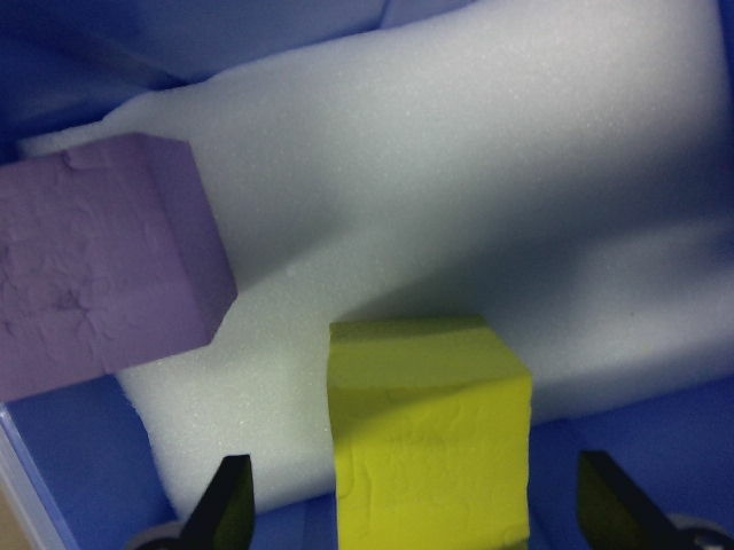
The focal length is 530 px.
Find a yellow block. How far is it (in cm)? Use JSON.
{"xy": [429, 442], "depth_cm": 14.8}
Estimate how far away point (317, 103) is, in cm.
18.8
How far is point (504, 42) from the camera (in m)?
0.186
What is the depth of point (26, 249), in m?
0.132
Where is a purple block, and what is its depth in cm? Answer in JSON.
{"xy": [98, 270], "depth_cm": 13.5}
